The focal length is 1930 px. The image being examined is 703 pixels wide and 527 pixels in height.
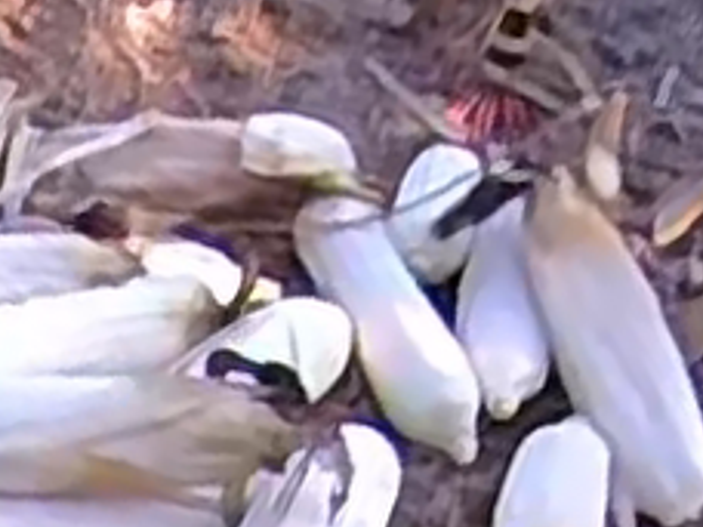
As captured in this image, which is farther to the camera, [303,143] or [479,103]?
[479,103]

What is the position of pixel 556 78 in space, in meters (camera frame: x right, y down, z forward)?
(0.169, -0.154, 1.668)

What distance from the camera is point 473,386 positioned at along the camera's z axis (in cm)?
125.0

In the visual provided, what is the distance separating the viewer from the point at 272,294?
125.6 cm

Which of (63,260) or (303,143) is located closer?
(63,260)

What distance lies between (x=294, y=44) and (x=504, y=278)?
42.3cm

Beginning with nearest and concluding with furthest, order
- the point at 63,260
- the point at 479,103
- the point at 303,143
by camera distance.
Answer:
the point at 63,260
the point at 303,143
the point at 479,103

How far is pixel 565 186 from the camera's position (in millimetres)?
1309

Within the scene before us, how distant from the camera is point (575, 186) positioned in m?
1.31

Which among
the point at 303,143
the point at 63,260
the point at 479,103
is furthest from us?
the point at 479,103

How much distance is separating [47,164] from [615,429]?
16.37 inches

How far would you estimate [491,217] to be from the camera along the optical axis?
1.33 m

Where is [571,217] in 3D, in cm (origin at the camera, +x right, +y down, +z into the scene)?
(14.2, -3.0, 129.7)

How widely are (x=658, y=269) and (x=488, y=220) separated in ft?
0.73

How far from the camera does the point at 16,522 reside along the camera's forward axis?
1.04m

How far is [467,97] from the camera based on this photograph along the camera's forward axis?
1.64 meters

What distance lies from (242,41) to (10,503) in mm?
638

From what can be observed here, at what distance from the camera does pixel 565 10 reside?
1809 millimetres

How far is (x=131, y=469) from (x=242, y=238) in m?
0.29

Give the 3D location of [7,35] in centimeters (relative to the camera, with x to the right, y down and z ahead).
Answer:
(-27.4, -18.4, 153.7)

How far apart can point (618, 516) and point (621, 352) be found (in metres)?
0.10

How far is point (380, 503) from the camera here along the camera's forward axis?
1108 millimetres
